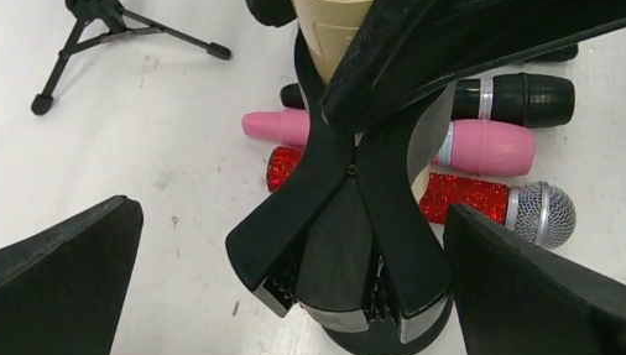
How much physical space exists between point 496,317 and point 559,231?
307 mm

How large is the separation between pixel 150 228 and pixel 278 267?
36.5 centimetres

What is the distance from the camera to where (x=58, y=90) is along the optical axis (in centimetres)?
51.5

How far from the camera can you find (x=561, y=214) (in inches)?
14.91

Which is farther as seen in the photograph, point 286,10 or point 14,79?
point 14,79

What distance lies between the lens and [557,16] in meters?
0.115

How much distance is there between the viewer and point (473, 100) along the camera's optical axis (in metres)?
0.421

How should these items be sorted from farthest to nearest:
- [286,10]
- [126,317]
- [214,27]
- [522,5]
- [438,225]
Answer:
[214,27] > [126,317] > [438,225] > [286,10] > [522,5]

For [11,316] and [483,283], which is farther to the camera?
[483,283]

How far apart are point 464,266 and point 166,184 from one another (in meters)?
0.382

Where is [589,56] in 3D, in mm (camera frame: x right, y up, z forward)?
(238, 104, 455)

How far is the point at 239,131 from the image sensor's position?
479 mm

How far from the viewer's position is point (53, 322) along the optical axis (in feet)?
0.331

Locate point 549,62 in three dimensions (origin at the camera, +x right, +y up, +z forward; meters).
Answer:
(0.205, 0.100, 0.459)

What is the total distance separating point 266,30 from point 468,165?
0.754 ft

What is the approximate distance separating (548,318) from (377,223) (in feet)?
0.143

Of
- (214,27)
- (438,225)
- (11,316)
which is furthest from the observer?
(214,27)

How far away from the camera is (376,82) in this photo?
4.28 inches

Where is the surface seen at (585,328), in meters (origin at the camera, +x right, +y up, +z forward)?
(0.037, -0.020, 0.073)

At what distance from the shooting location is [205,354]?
0.429 m

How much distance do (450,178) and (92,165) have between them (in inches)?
12.51

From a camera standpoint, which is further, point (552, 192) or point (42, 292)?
point (552, 192)

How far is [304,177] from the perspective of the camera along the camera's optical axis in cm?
12.8
